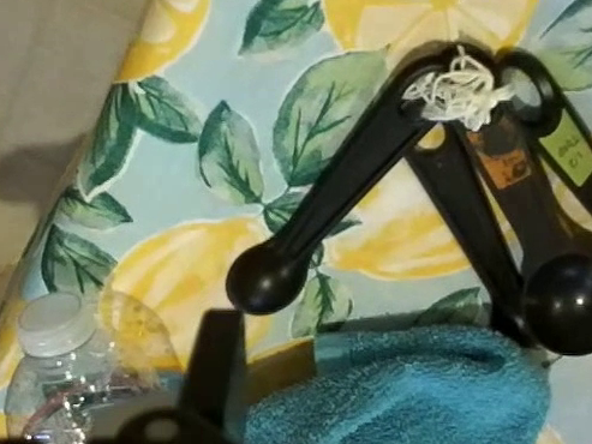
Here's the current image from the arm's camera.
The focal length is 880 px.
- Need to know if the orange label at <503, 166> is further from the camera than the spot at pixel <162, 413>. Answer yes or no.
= yes
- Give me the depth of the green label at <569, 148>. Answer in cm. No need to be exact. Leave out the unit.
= 32
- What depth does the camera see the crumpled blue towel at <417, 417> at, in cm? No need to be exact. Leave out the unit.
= 36
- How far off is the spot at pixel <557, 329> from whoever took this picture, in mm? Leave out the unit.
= 350
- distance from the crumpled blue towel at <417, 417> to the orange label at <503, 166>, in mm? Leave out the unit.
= 111
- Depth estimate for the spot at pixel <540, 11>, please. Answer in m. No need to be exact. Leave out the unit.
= 0.30
